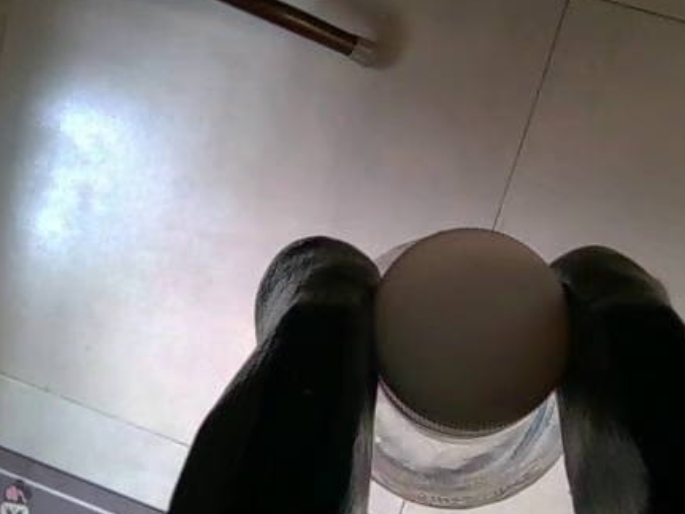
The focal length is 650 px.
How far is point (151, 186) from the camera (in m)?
0.75
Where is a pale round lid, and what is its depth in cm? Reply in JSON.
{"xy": [470, 305], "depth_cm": 8.6}
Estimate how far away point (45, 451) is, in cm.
83.5
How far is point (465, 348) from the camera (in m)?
0.08
